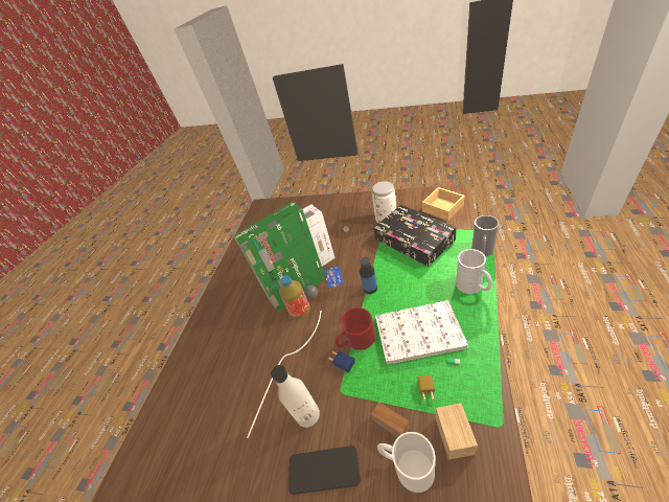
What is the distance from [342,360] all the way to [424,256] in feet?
1.368

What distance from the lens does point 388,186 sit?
3.858 feet

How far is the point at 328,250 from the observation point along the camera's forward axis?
114.8 centimetres

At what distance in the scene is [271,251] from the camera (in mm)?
926

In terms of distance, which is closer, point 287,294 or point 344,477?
point 344,477

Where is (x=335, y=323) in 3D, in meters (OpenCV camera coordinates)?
(0.002, 0.217, 0.991)

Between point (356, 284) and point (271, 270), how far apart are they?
0.287 metres

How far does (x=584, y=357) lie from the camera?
1.356 meters

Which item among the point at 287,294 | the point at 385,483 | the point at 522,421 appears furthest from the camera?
the point at 522,421

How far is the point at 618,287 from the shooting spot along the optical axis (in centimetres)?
154.1

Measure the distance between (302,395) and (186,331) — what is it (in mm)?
561

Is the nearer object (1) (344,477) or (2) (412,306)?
(1) (344,477)

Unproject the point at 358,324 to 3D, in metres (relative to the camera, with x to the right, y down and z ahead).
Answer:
(0.068, 0.214, 0.967)

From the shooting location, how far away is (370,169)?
2675 millimetres

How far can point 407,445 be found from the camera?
0.690 metres

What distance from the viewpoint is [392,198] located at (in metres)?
1.177

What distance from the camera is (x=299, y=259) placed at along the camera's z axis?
1.006 metres

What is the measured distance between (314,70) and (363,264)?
2.027 meters

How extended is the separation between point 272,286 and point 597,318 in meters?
1.428

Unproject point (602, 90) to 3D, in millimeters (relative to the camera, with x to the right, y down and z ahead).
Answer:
(1332, -797, 1653)

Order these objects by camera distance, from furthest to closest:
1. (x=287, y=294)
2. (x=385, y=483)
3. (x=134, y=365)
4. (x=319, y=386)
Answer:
(x=134, y=365) → (x=287, y=294) → (x=319, y=386) → (x=385, y=483)

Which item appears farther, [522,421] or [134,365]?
[134,365]

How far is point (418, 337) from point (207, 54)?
1.954 metres
